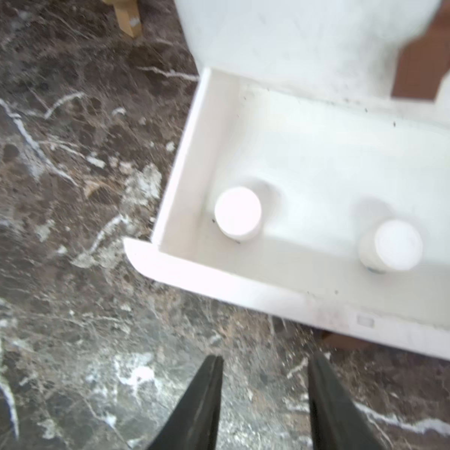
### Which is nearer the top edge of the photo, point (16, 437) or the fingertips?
the fingertips

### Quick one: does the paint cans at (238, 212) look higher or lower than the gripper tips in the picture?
higher

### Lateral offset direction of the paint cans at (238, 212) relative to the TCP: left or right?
left

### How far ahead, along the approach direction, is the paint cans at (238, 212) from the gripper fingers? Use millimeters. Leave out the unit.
98

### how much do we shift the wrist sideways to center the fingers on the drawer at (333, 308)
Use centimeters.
right: 3.7

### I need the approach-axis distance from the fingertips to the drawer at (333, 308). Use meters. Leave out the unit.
0.038

